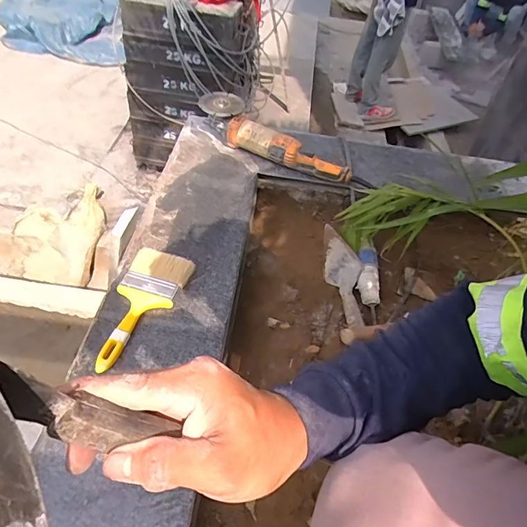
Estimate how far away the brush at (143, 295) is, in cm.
67.2
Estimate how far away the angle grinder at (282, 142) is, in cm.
97.9
